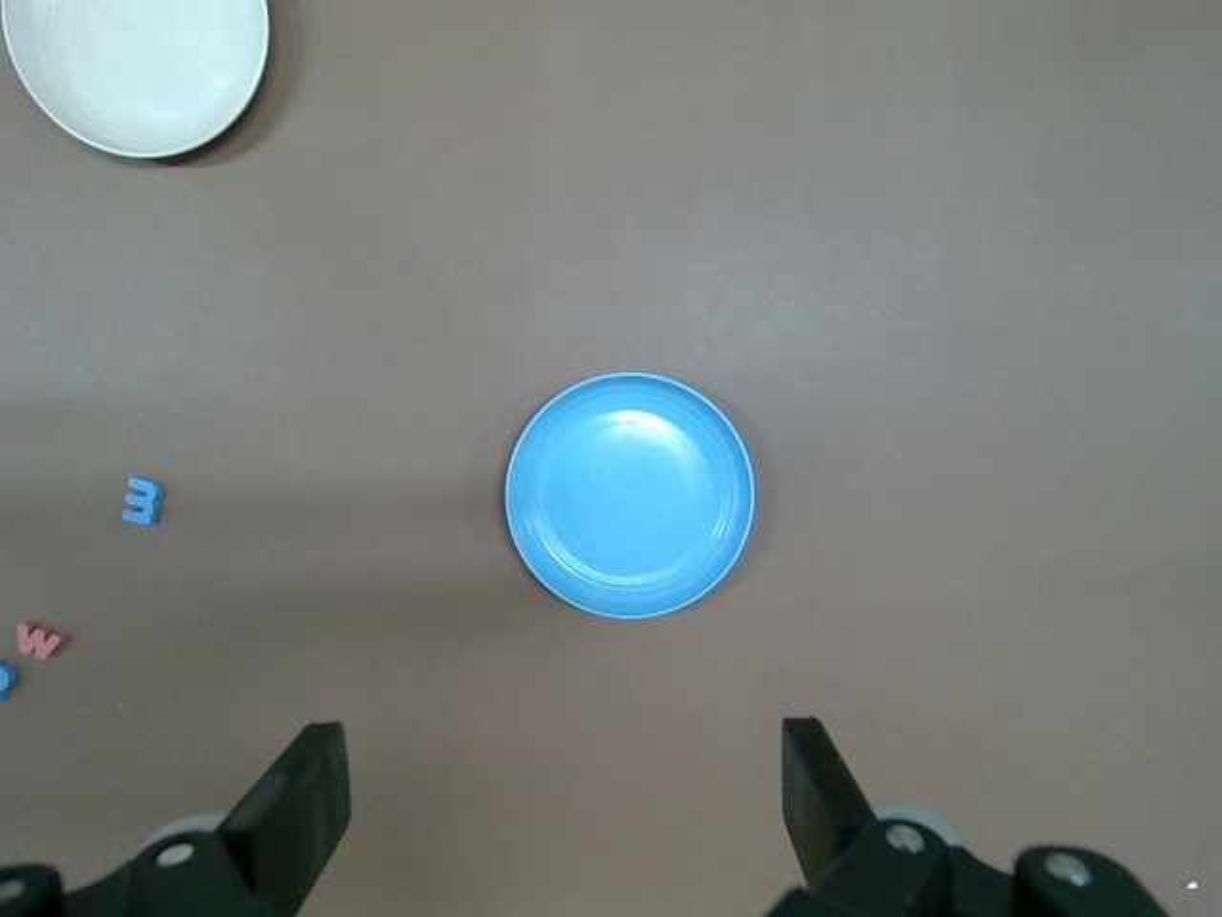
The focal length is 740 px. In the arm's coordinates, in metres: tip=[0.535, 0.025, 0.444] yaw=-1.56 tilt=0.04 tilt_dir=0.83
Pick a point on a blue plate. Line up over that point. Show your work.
Blue plate: at (631, 486)
Spot straight below the gripper: (611, 485)
Error right in the image ≈ 0.016 m
Error up in the image ≈ -0.001 m
Image right, in the arm's axes = (cos(yaw), sin(yaw)) = (cos(-1.56), sin(-1.56)) = (0.011, -1.000)
Image up, in the arm's axes = (-sin(yaw), cos(yaw)) = (1.000, 0.011)
Move = error right × image right + error up × image up = 0.016 × (0.011, -1.000) + (-0.001) × (1.000, 0.011) = (-0.001, -0.016) m
New position = tip + move = (0.535, 0.025) + (-0.001, -0.016) = (0.534, 0.009) m
Length of the move = √((-0.001)² + (-0.016)²) = 0.016 m
Lined up before the move (within 0.02 m)? 0.016 < 0.02, so yes
